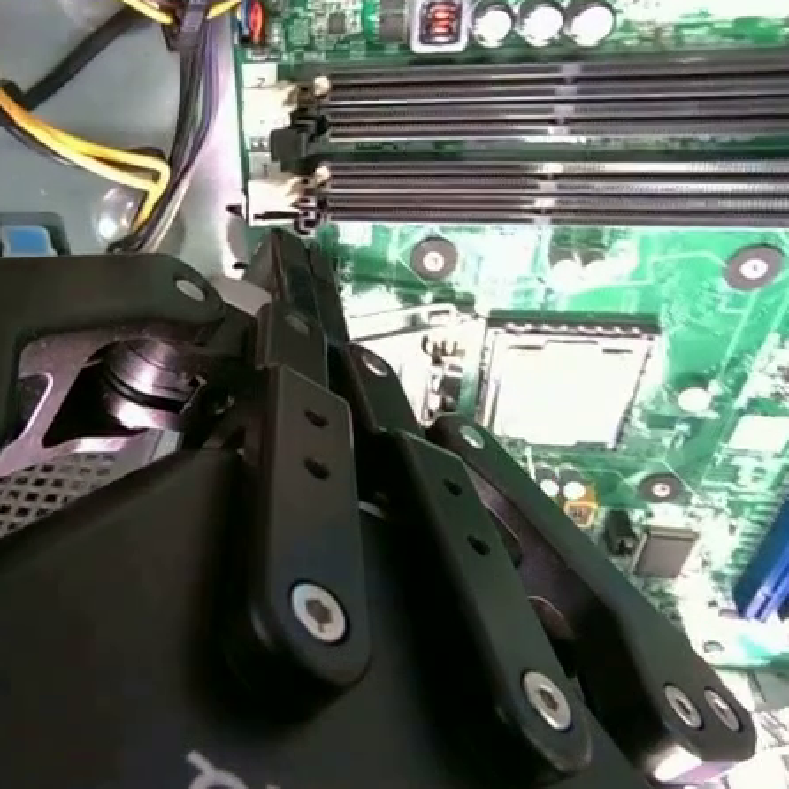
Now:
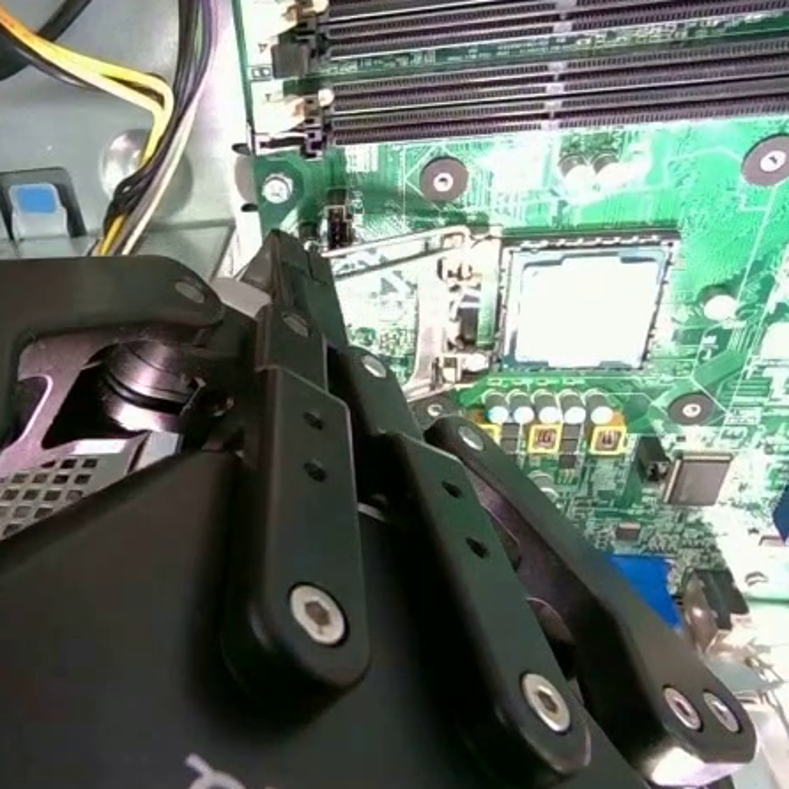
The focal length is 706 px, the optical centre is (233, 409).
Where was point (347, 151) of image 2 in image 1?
[341, 226]
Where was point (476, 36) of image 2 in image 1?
[474, 131]
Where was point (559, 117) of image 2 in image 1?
[551, 213]
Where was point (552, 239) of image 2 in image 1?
[537, 323]
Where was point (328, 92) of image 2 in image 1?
[325, 170]
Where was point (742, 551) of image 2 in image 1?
[701, 621]
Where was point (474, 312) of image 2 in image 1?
[457, 383]
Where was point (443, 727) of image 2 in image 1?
on the gripper
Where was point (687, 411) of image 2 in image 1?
[656, 490]
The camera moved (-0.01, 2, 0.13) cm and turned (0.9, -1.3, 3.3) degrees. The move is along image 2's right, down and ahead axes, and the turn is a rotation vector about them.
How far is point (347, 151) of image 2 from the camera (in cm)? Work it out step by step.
Same point in image 1: (341, 226)
Lens distortion: small
Without the rotation = (341, 226) rotated by (-0.9, 1.3, -3.3) degrees = (347, 231)
Disparity in y = 231 - 151 = 80 px
Pixels from centre = 231 - 409 = -178 px
Depth = (focal length * move down - pixels from centre * move ahead) / disparity = (706 * 2 - (-178) * 0.13) / 80 = (1412 - (-23.14)) / 80 = 1435.14 / 80 = 17.9 cm
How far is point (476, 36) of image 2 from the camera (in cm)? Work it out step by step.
Same point in image 1: (474, 131)
Lens distortion: small
Without the rotation = (474, 131) rotated by (-0.9, 1.3, -3.3) degrees = (474, 128)
Disparity in y = 128 - 36 = 92 px
Pixels from centre = 128 - 409 = -281 px
Depth = (focal length * move down - pixels from centre * move ahead) / disparity = (706 * 2 - (-281) * 0.13) / 92 = (1412 - (-36.53)) / 92 = 1448.53 / 92 = 15.7 cm
